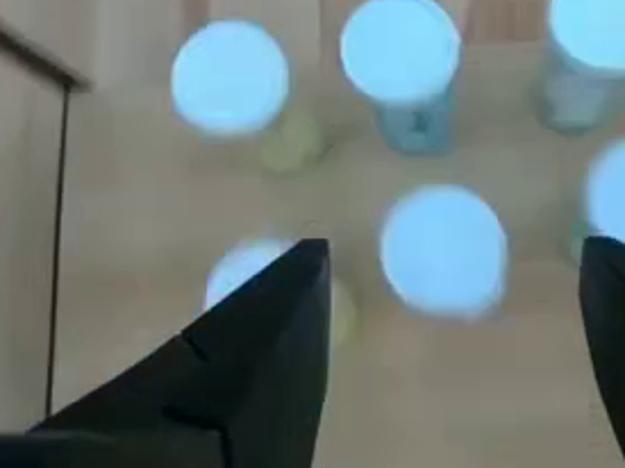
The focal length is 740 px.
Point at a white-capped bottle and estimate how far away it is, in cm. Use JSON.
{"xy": [442, 248], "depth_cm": 15.4}
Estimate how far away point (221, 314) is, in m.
0.08
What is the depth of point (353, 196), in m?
0.22
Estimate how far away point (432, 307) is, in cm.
15.2
